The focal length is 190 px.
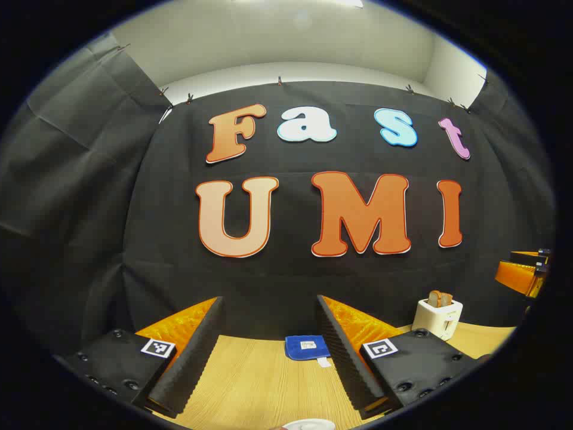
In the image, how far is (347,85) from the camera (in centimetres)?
79.5

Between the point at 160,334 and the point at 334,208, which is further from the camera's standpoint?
the point at 334,208

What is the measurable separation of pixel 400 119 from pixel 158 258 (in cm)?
130.5

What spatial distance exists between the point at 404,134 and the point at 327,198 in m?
0.55

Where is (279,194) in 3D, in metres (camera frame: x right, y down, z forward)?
(-0.026, -0.080, 0.668)

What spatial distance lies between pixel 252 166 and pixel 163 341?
71.5 centimetres

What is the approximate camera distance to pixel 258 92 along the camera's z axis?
2.710ft

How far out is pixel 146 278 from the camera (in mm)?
588

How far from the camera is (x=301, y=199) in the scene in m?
0.66

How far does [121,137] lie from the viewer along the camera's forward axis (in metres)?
0.55

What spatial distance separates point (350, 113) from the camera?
2.440 feet

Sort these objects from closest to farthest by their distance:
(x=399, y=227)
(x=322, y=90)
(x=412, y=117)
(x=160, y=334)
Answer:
(x=160, y=334), (x=399, y=227), (x=412, y=117), (x=322, y=90)

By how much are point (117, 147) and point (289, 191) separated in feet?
2.59

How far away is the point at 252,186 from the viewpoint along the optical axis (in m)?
0.68

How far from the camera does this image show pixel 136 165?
2.154 ft

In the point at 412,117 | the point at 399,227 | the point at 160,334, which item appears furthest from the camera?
the point at 412,117

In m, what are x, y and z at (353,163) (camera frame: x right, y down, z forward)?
(0.260, -0.221, 0.681)

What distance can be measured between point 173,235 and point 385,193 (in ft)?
2.64

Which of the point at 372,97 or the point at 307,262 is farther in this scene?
the point at 372,97

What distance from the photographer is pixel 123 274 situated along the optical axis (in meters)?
0.55

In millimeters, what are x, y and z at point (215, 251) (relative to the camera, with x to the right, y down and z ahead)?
(-255, 150, 641)

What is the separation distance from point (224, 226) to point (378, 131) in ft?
2.60
